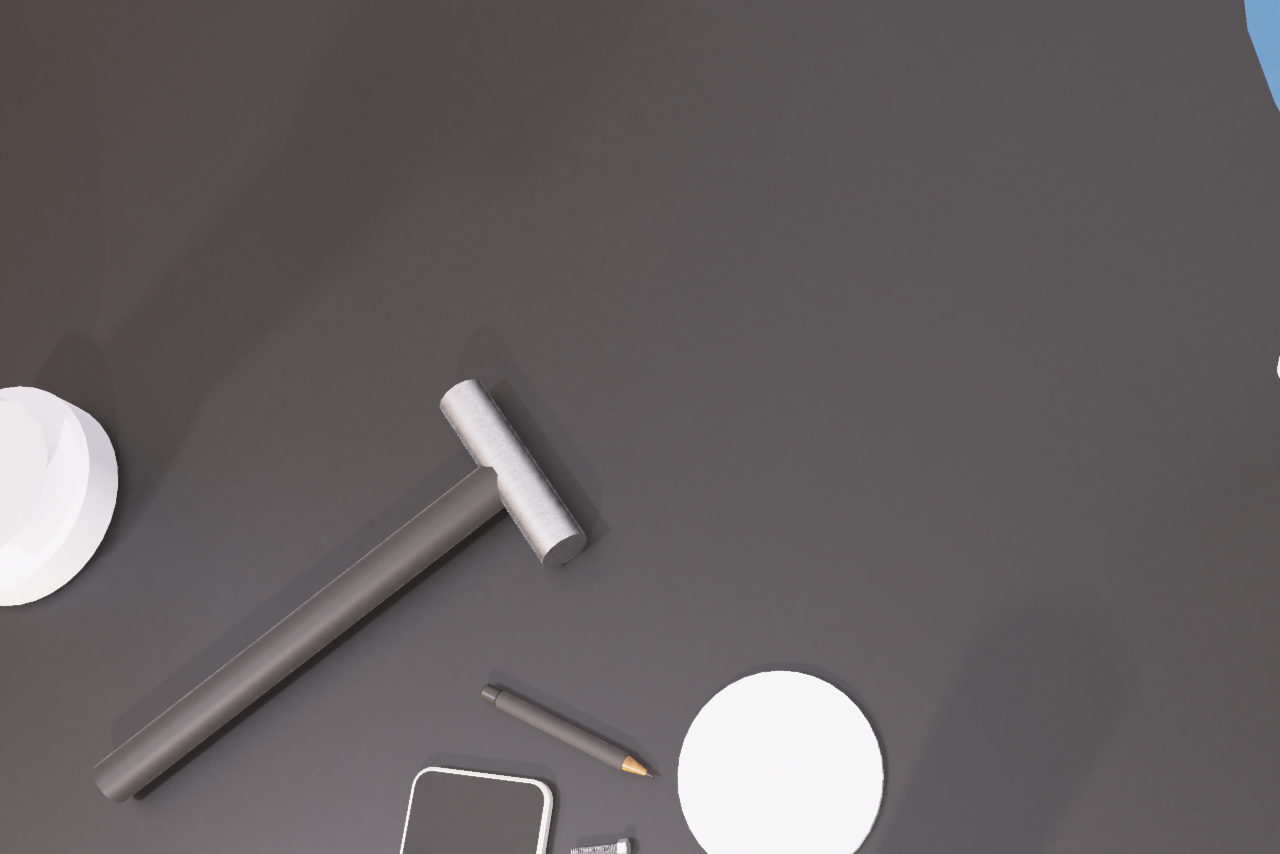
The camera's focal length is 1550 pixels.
Compute the depth of the spot at pixel <1237, 14> in camera coordinates.
A. 36.5 cm
B. 78.9 cm
-> B
Distance of the hammer at <364, 587> relative to the pen at <562, 730>?
A. 28.3 cm
B. 13.2 cm
-> B
Quick one: depth of the pen at <562, 730>?
A. 294.8 cm
B. 77.0 cm
C. 188.4 cm
D. 120.4 cm
-> B
Compute the depth of the coaster at <780, 769> in camera coordinates.
A. 106.9 cm
B. 50.5 cm
C. 34.7 cm
D. 73.5 cm
-> D
the camera and the hammer at <364, 587> more than 200 cm apart?
A. No
B. Yes
-> A
Find the depth of the spot at pixel <869, 771>.
A. 72.2 cm
B. 107.6 cm
C. 160.4 cm
D. 48.4 cm
-> A
Find the depth of the spot at pixel <722, 824>.
A. 73.5 cm
B. 37.6 cm
C. 9.8 cm
D. 19.2 cm
-> A
